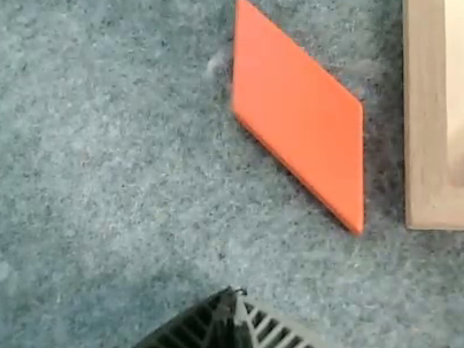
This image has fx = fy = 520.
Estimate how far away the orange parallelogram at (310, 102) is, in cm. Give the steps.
True size: about 2.6 cm
Edges: (266, 147), (335, 78)
Size in the image = sqrt((335 - 266)^2 + (147 - 78)^2) = 98 px
Depth = focal length * true size / size in the image = 520 * 2.6 / 98 = 13.8 cm
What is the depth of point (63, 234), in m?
0.151
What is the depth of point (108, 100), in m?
0.156
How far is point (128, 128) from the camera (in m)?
0.153
